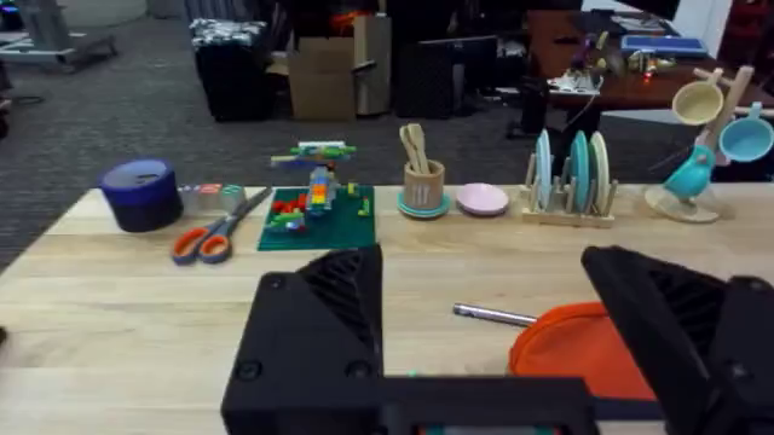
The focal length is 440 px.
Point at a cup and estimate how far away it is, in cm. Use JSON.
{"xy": [747, 133], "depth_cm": 57.0}
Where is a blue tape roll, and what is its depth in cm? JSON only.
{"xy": [138, 185], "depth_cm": 60.6}
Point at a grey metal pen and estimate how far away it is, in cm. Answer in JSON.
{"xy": [466, 309], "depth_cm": 49.3}
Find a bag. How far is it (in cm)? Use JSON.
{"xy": [571, 344], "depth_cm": 37.3}
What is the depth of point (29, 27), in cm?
425.6
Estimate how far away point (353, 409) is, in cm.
9.4
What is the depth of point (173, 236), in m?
0.626
